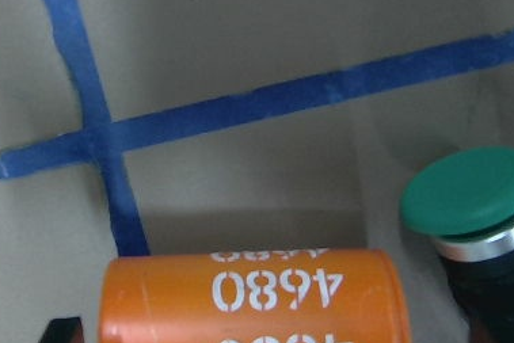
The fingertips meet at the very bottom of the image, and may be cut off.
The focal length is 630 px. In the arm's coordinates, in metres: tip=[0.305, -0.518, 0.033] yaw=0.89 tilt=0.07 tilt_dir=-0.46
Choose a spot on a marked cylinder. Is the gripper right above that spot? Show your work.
Marked cylinder: pixel (254, 332)
Going straight down, the gripper lands at: (270, 329)
Offset right in the image ~ -0.005 m
Offset up in the image ~ 0.000 m
Image right, in the arm's axes = (cos(yaw), sin(yaw)) = (cos(0.89), sin(0.89)) = (0.629, 0.777)
Image up, in the arm's axes = (-sin(yaw), cos(yaw)) = (-0.777, 0.629)
Move = offset right * image right + offset up * image up = -0.005 * (0.629, 0.777) + 0.000 * (-0.777, 0.629) = (-0.003, -0.004) m
Target = tip + move = (0.305, -0.518) + (-0.003, -0.004) = (0.302, -0.522) m
Length of the move = sqrt((-0.003)**2 + (-0.004)**2) = 0.005 m
Lined up (within 0.02 m)? 0.005 < 0.02, so yes
